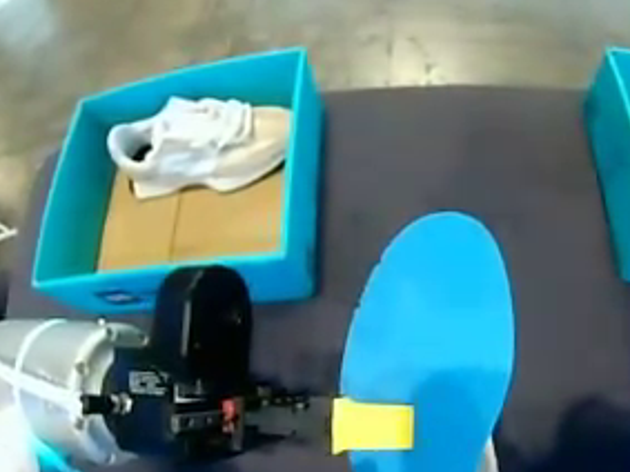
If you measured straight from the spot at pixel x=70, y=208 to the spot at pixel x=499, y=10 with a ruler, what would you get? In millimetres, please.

Close to 1903 mm.

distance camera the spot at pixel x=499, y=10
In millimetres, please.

Looks like 1822 mm.

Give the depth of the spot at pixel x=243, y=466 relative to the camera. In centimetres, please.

Somewhere near 54 cm.

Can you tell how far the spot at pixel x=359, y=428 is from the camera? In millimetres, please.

Its depth is about 208 mm.

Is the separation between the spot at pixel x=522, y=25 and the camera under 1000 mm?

No

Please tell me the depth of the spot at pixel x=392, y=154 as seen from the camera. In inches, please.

26 in from the camera.

